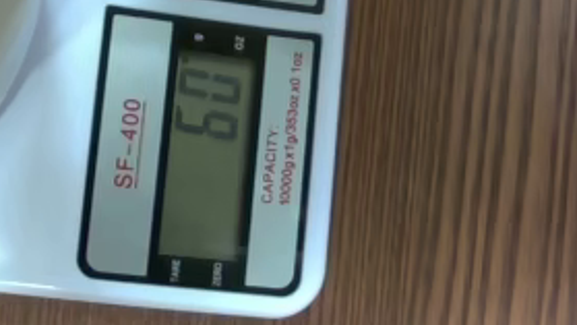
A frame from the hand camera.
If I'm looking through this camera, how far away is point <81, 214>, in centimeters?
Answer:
Roughly 15.8 centimeters
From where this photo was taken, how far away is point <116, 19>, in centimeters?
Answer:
Roughly 16.4 centimeters
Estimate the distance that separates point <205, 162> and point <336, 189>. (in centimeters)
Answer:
Roughly 4.0 centimeters
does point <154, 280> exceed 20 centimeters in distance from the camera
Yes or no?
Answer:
No
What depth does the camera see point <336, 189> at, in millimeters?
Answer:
Roughly 187 millimeters
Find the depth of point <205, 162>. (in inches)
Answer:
Roughly 6.5 inches
